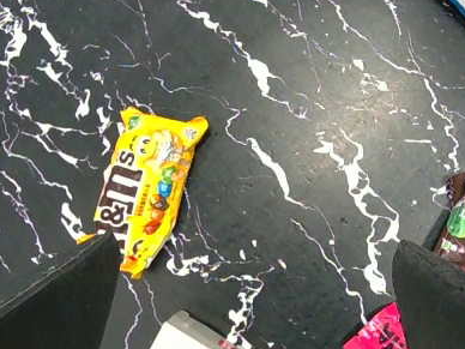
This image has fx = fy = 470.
Q1. The yellow packet, relative to the gripper: left side or right side?
A1. left

Q2. How much more forward travel do the fingers need to be level with the yellow packet in meters? Roughly is fine.
A2. approx. 0.12m

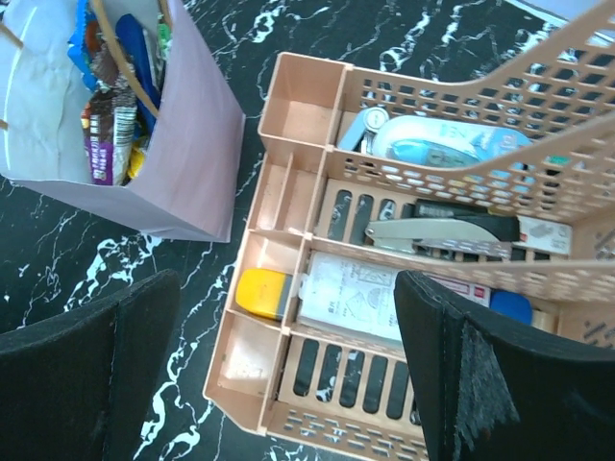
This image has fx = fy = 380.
Q3. The bag at x=183, y=144, relative to the gripper: left side or right side?
A3. left

Q4. How much more forward travel do the fingers need to be level with the bag at x=183, y=144 in meters? Roughly is fine.
A4. approx. 0.13m

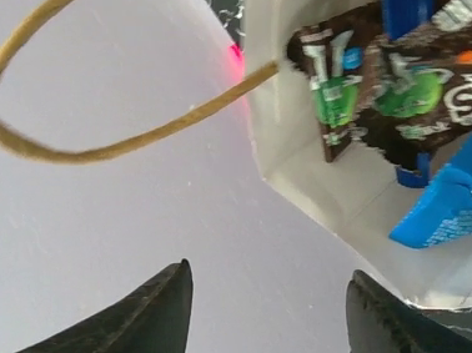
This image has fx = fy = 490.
Q5. The paper bag at x=320, y=185, relative to the gripper: left side or right side?
A5. right

Q6. How much more forward travel do the fingers need to be level with the tan handle at x=58, y=54 in meters? Roughly is fine.
A6. approx. 0.36m

